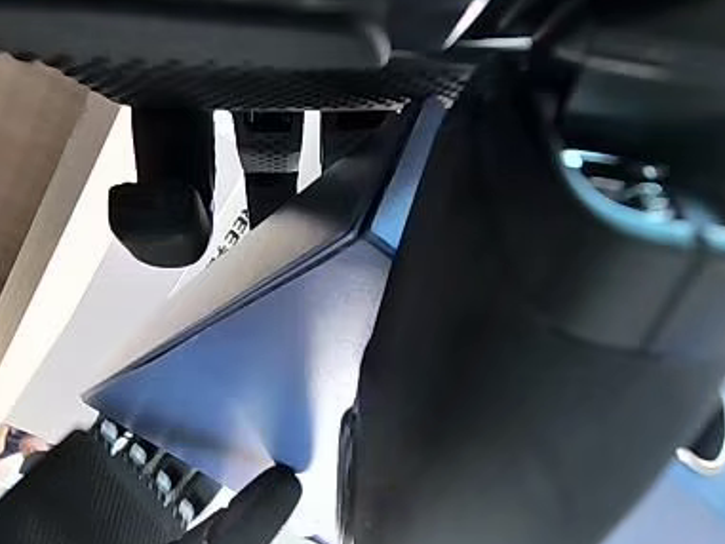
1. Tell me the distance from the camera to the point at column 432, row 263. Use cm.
6.1 centimeters
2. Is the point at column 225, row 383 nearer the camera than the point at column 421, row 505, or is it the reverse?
The point at column 421, row 505
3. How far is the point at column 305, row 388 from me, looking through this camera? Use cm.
16.5 centimeters
